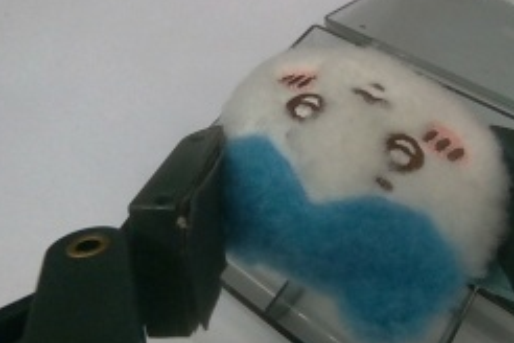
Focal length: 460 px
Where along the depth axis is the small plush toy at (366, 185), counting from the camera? The camera is 6.8cm from the small plush toy at (366, 185).
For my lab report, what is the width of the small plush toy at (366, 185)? Just about 5.5cm.
